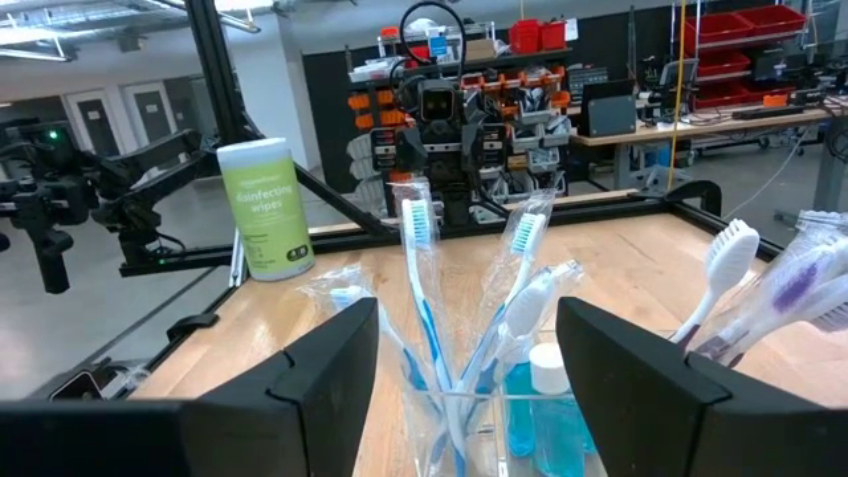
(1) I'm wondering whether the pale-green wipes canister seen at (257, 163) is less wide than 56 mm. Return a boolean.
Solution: False
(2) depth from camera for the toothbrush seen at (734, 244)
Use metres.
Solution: About 0.178 m from the camera.
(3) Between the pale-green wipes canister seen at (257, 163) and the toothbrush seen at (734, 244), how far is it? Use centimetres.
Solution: Around 58.4 cm, point to point.
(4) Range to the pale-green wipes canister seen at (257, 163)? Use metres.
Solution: About 0.613 m from the camera.
